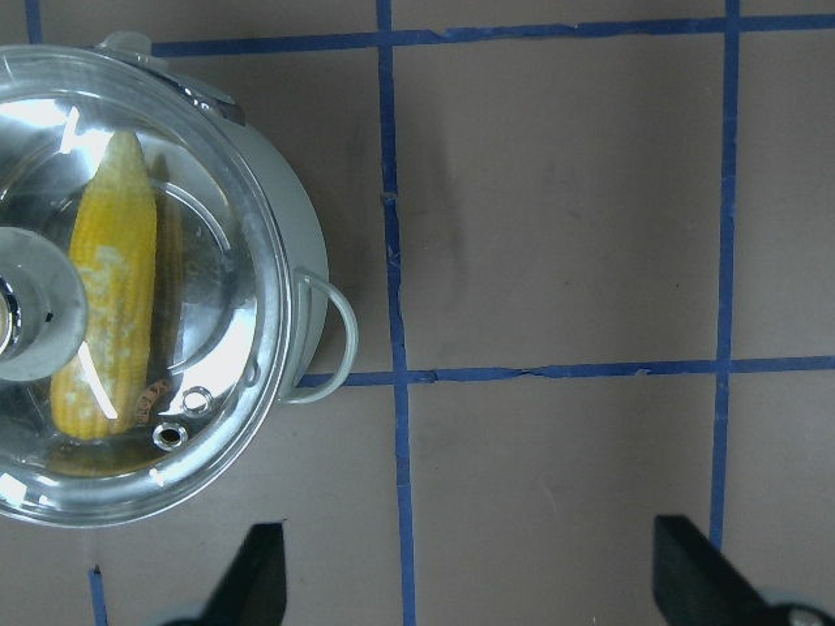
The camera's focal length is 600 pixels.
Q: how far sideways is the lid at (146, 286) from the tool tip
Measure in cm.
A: 17 to the left
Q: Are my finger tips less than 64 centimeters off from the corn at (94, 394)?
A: yes
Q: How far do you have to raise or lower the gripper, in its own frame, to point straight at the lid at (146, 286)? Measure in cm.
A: 6 up
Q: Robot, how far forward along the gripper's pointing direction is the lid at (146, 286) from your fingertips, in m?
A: 0.20
